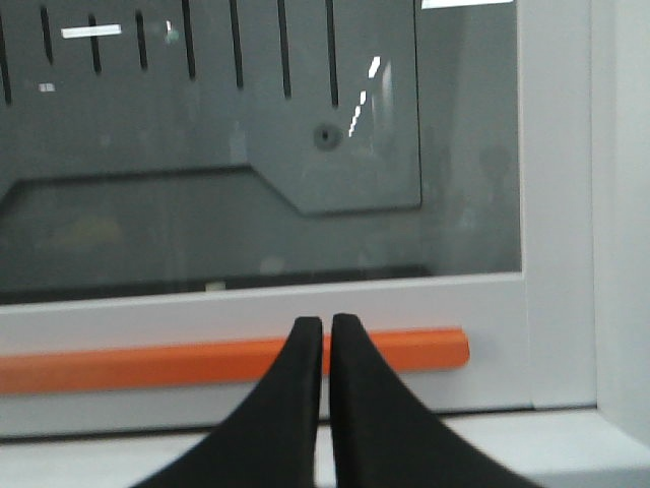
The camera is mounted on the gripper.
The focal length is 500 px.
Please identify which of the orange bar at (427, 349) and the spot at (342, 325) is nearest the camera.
The spot at (342, 325).
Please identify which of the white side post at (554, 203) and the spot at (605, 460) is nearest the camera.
The spot at (605, 460).
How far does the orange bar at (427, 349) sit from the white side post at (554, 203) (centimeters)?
15.0 cm.
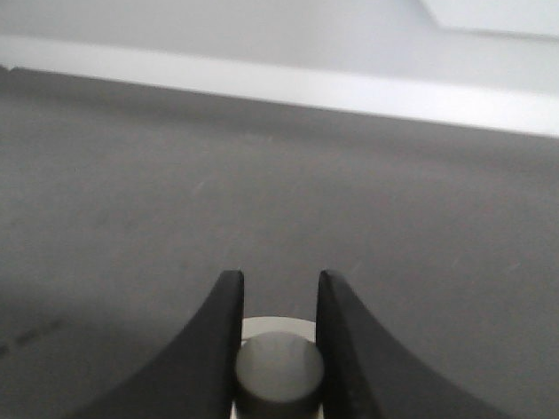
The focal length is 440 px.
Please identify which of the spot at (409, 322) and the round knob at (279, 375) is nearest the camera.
The round knob at (279, 375).
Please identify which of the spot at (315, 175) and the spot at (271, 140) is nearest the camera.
The spot at (315, 175).
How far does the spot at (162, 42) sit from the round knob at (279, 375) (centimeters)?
69.2 cm.
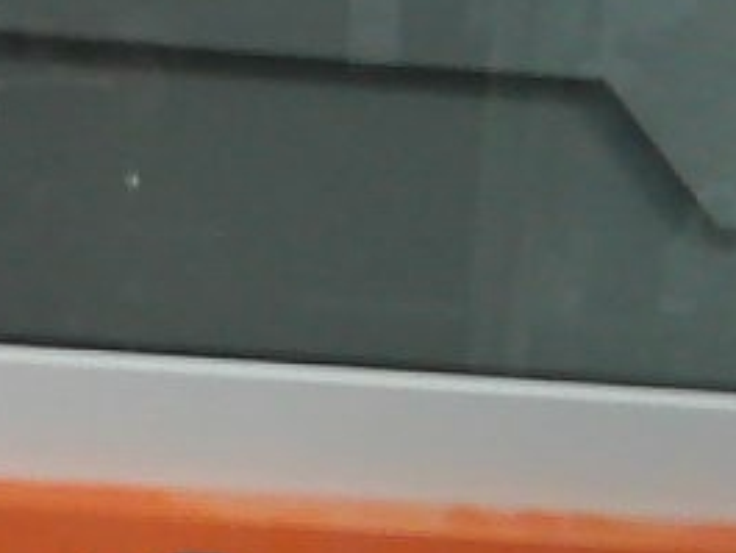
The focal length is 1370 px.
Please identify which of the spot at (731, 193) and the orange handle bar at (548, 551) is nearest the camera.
The orange handle bar at (548, 551).
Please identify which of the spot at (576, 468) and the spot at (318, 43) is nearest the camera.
The spot at (576, 468).
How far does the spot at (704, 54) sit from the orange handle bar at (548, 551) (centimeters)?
82.0 cm.
